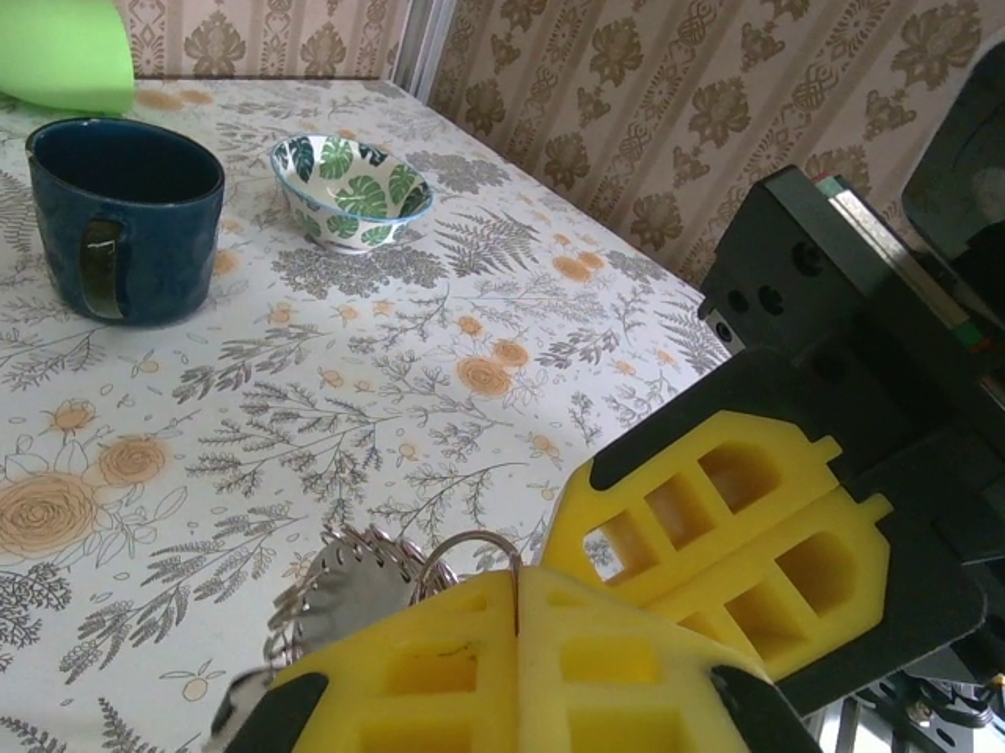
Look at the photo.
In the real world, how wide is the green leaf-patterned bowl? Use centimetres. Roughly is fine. 11
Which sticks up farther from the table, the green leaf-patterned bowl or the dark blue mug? dark blue mug
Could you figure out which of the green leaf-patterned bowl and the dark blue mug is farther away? green leaf-patterned bowl
